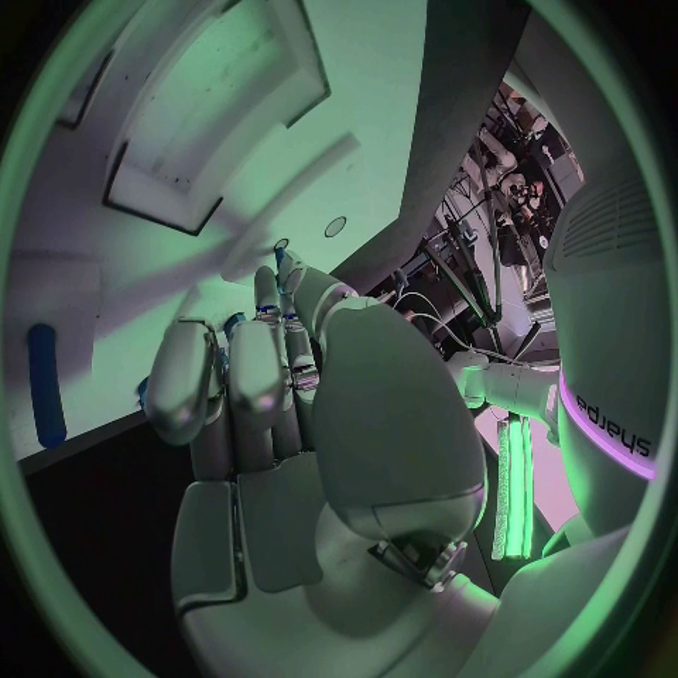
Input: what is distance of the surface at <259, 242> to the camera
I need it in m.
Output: Roughly 0.112m.
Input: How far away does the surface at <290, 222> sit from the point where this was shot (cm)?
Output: Roughly 11.6cm.
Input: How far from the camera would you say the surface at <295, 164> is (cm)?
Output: 8.3cm, roughly.
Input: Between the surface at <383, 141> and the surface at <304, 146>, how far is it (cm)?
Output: ~6.3cm
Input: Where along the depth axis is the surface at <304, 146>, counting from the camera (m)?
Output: 0.076m from the camera.
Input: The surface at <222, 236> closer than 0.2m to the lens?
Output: yes
